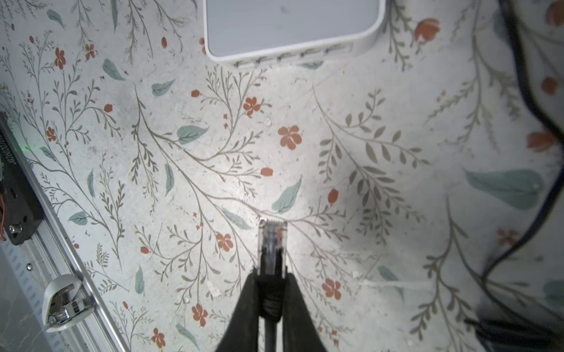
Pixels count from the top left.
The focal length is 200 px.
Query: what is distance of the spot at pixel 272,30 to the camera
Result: 11.6 centimetres
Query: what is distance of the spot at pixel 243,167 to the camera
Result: 15.2 centimetres
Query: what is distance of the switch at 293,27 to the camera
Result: 11.2 centimetres
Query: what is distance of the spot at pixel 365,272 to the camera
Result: 13.2 centimetres
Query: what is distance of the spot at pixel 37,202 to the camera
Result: 24.1 centimetres
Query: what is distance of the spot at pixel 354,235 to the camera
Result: 13.2 centimetres
